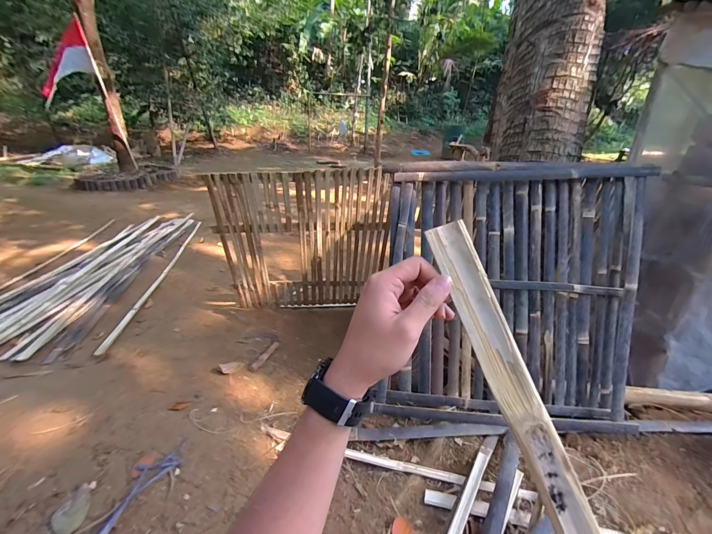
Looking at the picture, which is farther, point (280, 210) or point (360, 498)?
point (280, 210)

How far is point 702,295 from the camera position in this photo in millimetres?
1151

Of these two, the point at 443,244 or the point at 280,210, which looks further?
the point at 280,210

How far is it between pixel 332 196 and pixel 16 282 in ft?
7.146

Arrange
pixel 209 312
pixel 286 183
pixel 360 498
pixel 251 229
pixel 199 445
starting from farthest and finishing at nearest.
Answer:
1. pixel 209 312
2. pixel 251 229
3. pixel 286 183
4. pixel 199 445
5. pixel 360 498

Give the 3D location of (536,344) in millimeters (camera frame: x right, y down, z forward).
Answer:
(647, 277, 1139)

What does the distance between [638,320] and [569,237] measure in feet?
1.971

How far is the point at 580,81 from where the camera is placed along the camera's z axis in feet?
3.697

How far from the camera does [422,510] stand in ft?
2.890

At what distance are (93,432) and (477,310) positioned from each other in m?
1.351

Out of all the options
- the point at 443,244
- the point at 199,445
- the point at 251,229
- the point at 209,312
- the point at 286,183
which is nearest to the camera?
the point at 443,244

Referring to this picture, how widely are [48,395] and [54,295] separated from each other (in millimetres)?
989

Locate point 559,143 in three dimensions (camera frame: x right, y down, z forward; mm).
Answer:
(733, -446, 1143)

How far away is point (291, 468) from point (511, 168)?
3.978 feet

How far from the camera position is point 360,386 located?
25.7cm

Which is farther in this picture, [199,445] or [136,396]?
[136,396]

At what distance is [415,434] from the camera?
1.076m

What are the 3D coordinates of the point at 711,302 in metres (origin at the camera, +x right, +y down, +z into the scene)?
(1.296, 0.131, 1.158)

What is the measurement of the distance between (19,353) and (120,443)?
81.3 centimetres

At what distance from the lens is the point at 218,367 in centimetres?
137.0

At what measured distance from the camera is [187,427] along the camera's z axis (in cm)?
106.8

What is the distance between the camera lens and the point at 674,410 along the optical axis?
1160 mm

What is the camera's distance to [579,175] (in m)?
1.098
